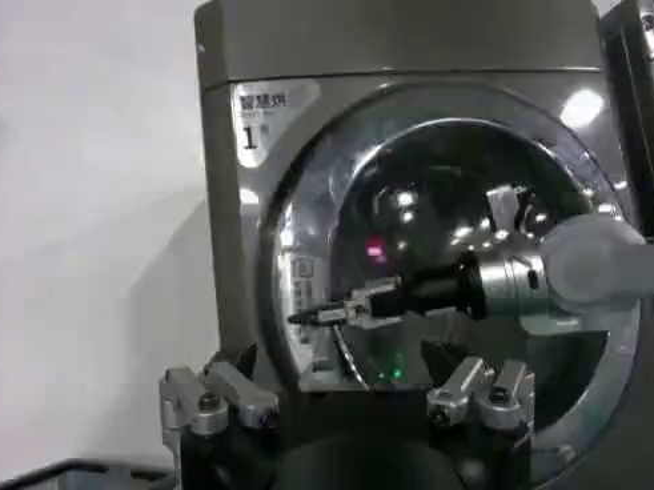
how about point (160,199), is it farther than 3 metres from the camera
(yes/no)
=> No
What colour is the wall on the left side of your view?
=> The wall on the left is white.
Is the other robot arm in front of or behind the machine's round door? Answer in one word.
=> Front
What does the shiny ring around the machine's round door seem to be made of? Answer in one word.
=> Metal
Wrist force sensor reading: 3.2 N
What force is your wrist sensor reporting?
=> My wrist force sensor is reporting 3.2 N.
